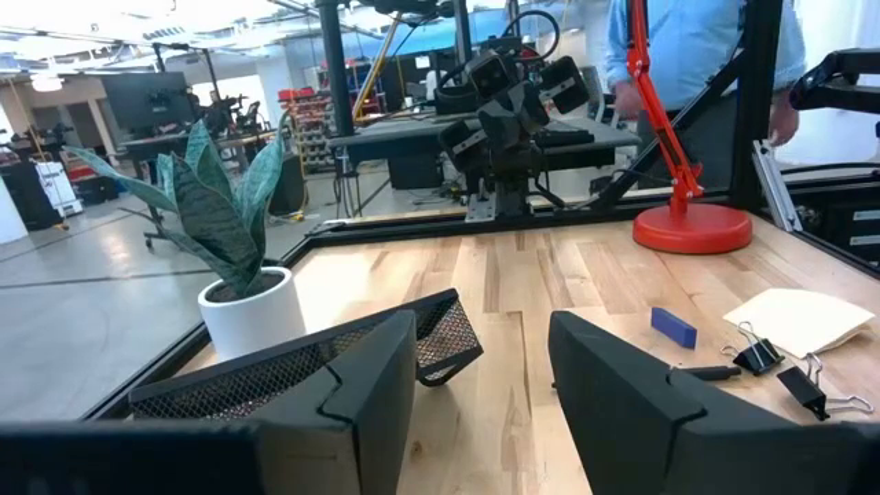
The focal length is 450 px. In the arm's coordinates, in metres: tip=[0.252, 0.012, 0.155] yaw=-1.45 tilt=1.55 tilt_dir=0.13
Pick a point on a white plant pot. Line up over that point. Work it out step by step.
White plant pot: at (252, 323)
Spot straight below the gripper: below the image
Gap right in the image ≈ -0.218 m
Gap up in the image ≈ 0.283 m
Image right, in the arm's axes = (cos(yaw), sin(yaw)) = (cos(-1.45), sin(-1.45)) = (0.121, -0.993)
Image up, in the arm's axes = (-sin(yaw), cos(yaw)) = (0.993, 0.121)
Move = gap right × image right + gap up × image up = -0.218 × (0.121, -0.993) + 0.283 × (0.993, 0.121) = (0.255, 0.251) m
Target = tip + move = (0.252, 0.012) + (0.255, 0.251) = (0.507, 0.263) m
Length of the move = √(0.255² + 0.251²) = 0.358 m
Already lined up (within 0.02 m)? 0.358 ≥ 0.02, so no
